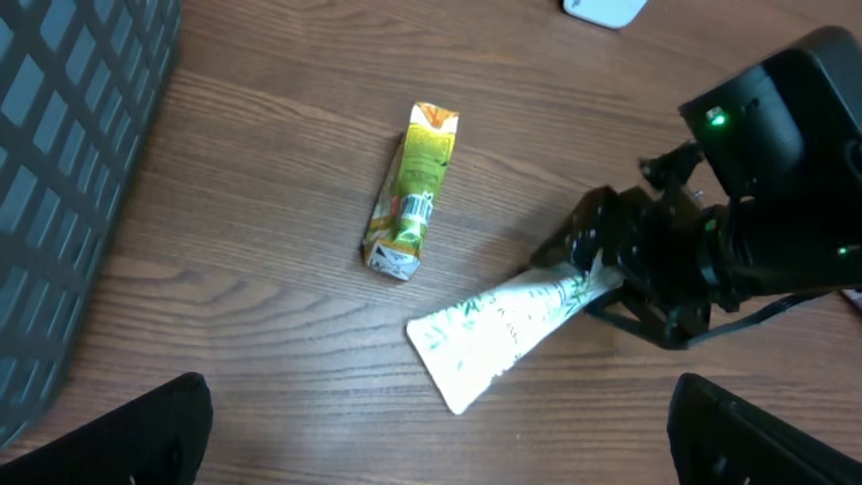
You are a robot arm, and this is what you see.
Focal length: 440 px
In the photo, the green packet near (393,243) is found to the left of the gripper.
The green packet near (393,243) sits thirty-one centimetres from the camera.
